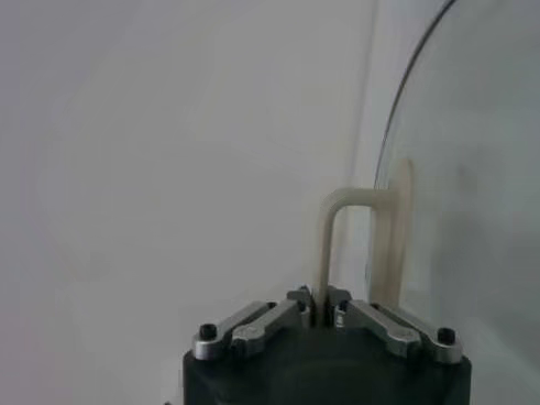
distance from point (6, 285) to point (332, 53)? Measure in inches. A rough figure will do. 20 in
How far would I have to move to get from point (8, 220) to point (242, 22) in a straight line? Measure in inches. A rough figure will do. 15 in
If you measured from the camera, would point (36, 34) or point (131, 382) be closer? Point (36, 34)
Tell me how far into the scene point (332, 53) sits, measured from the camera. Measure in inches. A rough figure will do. 17 in
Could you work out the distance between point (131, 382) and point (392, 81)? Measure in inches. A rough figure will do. 21 in
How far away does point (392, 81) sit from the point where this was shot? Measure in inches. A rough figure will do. 14 in
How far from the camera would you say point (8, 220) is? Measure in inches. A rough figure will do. 19 in
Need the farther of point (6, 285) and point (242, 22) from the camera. Point (6, 285)
